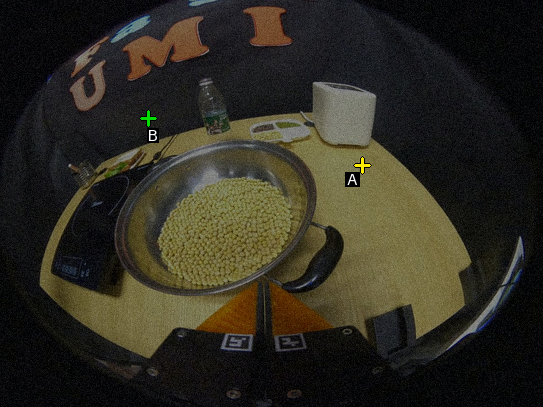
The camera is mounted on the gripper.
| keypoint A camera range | 33.6 cm |
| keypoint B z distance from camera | 58.7 cm |
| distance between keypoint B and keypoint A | 84.7 cm |
